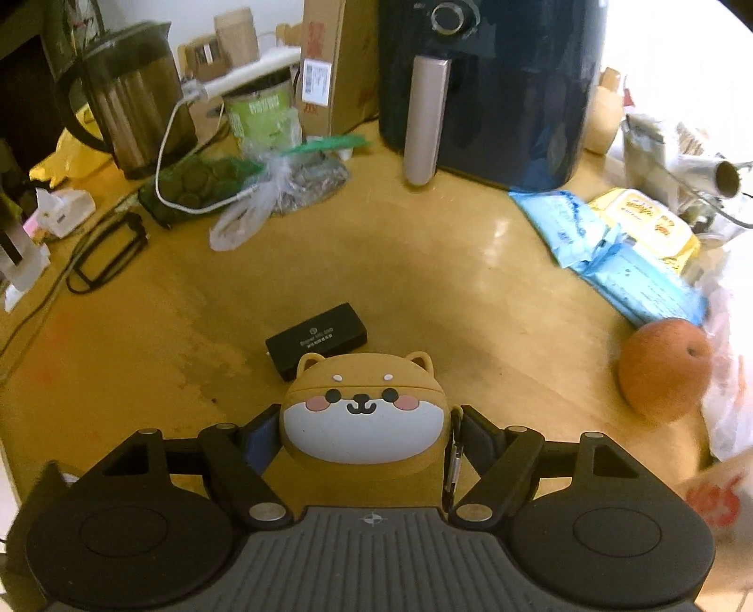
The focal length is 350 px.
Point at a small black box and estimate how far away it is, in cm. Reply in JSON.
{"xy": [316, 340], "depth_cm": 24.5}
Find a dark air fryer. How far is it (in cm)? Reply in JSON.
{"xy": [490, 85], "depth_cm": 26.6}
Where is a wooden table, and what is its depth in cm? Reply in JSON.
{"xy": [424, 283], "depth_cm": 29.1}
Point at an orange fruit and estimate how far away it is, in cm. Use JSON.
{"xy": [664, 372], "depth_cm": 17.3}
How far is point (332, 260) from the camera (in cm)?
31.1
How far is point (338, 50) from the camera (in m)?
0.312
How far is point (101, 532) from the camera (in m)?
0.038
